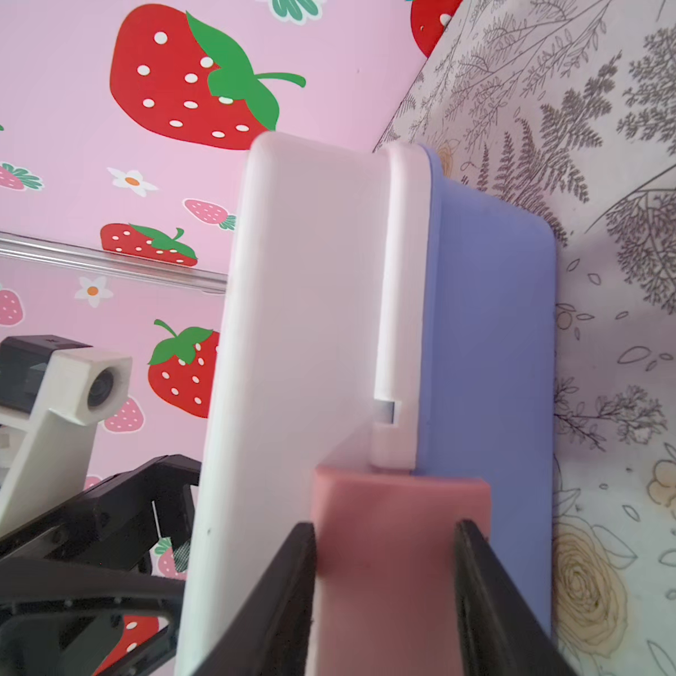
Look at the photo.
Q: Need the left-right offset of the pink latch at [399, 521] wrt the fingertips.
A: Right by 0.004 metres
